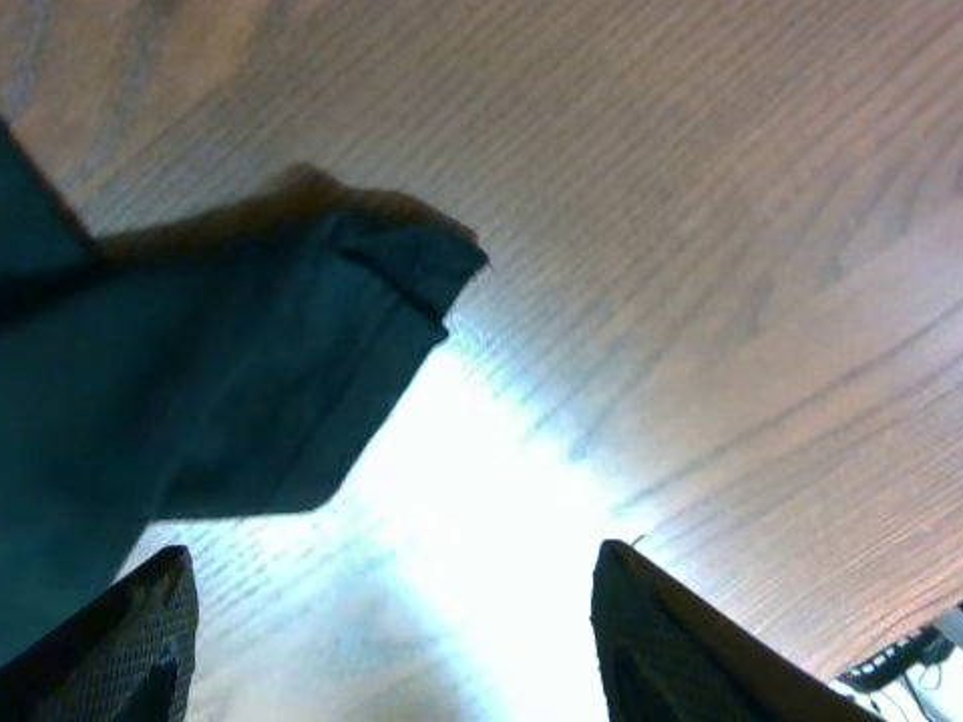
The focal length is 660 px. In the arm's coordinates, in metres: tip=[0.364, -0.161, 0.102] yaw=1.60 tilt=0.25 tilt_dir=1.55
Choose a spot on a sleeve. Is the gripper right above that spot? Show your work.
Sleeve: pixel (336, 342)
Going straight down, the gripper lands at: (298, 316)
Offset right in the image ~ 0.012 m
Offset up in the image ~ -0.010 m
Image right, in the arm's axes = (cos(yaw), sin(yaw)) = (cos(1.60), sin(1.60)) = (-0.029, 1.000)
Image up, in the arm's axes = (-sin(yaw), cos(yaw)) = (-1.000, -0.029)
Move = offset right * image right + offset up * image up = 0.012 * (-0.029, 1.000) + (-0.010) * (-1.000, -0.029) = (0.010, 0.012) m
Goal = tip + move = (0.364, -0.161) + (0.010, 0.012) = (0.374, -0.149) m
Length of the move = sqrt(0.010**2 + 0.012**2) = 0.016 m
Lined up (within 0.02 m)? 0.016 < 0.02, so yes
